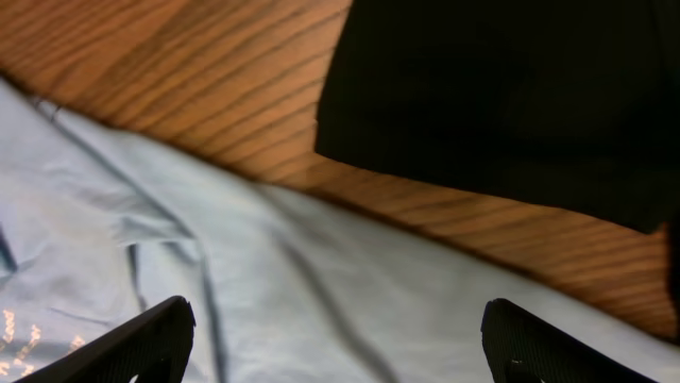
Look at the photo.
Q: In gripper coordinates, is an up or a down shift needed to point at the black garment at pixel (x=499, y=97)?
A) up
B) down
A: A
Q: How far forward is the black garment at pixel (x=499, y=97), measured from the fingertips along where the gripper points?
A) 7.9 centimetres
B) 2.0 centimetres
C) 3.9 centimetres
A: A
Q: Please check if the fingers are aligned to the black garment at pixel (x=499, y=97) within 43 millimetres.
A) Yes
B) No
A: B
